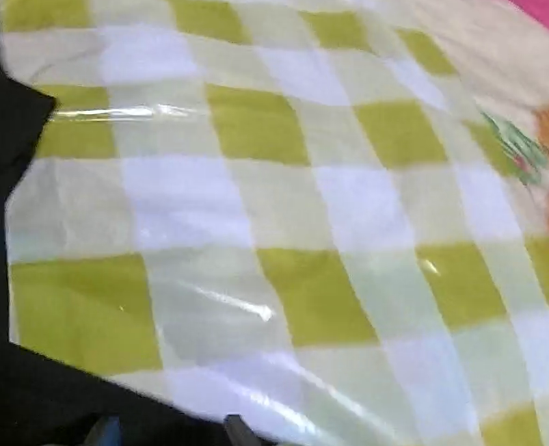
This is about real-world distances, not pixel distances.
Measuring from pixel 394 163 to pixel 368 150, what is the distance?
0.019 metres

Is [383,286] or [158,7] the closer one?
[383,286]

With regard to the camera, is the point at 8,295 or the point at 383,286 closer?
the point at 8,295

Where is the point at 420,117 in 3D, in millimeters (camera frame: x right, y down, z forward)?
(110, -79, 362)

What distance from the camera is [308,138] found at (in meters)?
0.301

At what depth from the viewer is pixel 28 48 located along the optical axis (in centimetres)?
25.6

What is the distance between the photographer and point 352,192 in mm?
292

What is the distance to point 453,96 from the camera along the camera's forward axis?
0.412m

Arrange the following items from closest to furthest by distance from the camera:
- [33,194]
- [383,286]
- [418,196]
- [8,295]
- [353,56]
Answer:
[8,295] < [33,194] < [383,286] < [418,196] < [353,56]

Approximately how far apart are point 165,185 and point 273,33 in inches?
7.02

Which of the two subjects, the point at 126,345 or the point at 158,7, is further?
the point at 158,7

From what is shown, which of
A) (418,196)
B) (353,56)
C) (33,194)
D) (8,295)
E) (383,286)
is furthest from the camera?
(353,56)

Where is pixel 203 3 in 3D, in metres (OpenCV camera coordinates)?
(-0.045, -0.163, 0.348)

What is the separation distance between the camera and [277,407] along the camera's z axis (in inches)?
7.82

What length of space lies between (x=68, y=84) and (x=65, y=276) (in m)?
0.115

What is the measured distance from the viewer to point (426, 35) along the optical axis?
45.9cm

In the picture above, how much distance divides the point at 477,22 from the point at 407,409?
51.7 centimetres

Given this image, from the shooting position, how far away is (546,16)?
29.32 inches

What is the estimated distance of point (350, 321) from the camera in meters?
0.239

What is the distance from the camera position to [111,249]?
20.4cm

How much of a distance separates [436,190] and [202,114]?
0.159 metres

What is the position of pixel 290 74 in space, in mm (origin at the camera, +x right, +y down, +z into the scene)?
(14, -99, 331)

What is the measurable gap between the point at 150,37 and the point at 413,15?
0.964 ft
